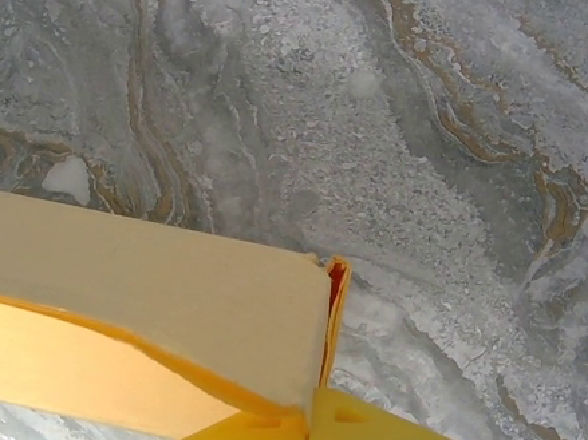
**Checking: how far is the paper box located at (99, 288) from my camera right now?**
97 mm.

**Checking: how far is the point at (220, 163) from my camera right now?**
214 mm.

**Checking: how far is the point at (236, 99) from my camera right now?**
217 mm.

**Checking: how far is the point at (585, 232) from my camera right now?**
202 mm.

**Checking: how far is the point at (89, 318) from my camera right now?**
91 mm.

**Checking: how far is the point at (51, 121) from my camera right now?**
221 mm.

